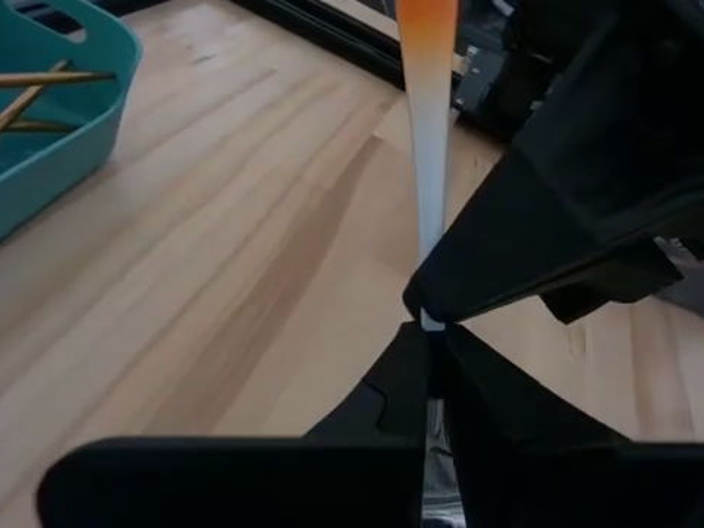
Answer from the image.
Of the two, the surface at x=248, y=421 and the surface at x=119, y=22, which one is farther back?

The surface at x=119, y=22.

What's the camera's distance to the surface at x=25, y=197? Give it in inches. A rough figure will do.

10 inches.

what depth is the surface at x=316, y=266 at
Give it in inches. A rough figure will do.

13 inches.

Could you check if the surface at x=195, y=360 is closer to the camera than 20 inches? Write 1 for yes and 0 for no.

1

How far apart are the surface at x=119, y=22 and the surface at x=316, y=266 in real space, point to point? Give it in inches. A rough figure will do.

7 inches.

